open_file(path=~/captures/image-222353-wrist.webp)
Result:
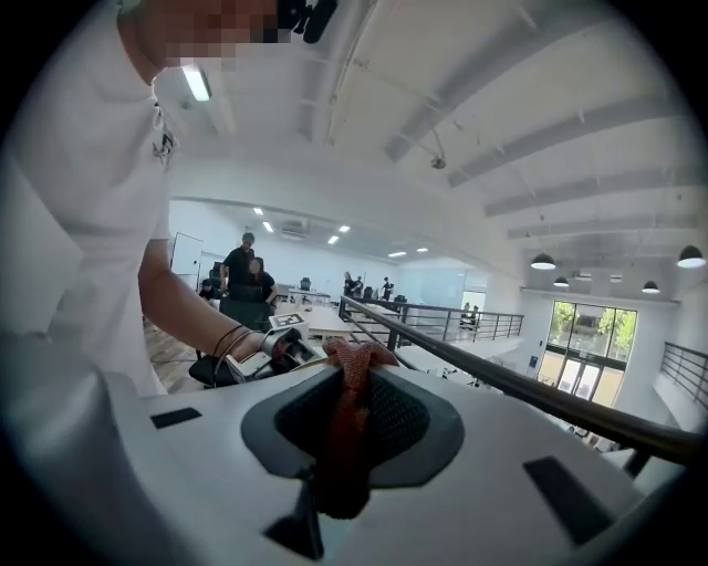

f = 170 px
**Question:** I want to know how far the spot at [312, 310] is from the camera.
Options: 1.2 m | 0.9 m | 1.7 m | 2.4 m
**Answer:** 2.4 m

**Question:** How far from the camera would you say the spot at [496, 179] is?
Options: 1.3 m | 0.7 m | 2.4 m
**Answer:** 2.4 m

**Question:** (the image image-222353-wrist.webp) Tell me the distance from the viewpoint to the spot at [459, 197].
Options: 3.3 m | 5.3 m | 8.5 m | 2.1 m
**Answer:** 3.3 m

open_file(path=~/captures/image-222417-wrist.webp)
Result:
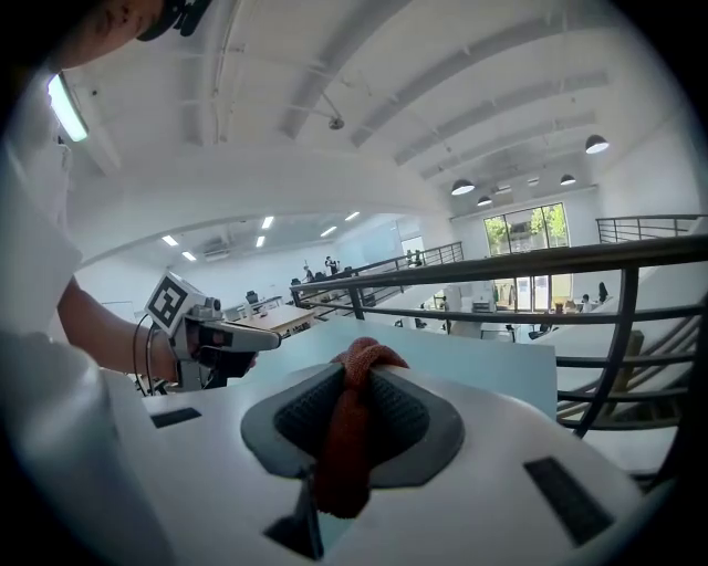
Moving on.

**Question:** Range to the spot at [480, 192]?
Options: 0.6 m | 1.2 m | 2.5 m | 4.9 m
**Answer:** 4.9 m

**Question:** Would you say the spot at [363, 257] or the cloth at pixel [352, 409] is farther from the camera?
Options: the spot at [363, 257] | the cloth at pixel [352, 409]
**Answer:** the spot at [363, 257]

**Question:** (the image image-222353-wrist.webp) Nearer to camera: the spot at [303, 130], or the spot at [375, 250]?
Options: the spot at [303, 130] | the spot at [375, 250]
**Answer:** the spot at [303, 130]

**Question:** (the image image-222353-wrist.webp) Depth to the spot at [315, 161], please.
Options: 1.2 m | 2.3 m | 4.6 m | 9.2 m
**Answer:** 2.3 m

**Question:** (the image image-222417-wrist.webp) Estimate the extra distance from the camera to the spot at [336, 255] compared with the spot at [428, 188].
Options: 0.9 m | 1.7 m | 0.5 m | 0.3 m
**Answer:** 1.7 m

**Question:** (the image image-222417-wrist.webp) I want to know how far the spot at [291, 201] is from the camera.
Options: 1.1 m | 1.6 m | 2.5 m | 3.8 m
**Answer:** 2.5 m

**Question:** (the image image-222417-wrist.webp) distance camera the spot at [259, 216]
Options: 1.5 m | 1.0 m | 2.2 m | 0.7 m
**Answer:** 2.2 m

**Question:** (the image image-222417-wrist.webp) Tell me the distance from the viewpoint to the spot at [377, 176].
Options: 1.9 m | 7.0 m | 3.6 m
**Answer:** 3.6 m

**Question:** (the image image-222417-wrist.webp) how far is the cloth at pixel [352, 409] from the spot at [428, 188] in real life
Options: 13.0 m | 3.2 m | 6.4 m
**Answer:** 6.4 m

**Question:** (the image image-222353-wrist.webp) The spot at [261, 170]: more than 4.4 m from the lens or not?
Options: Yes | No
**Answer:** No

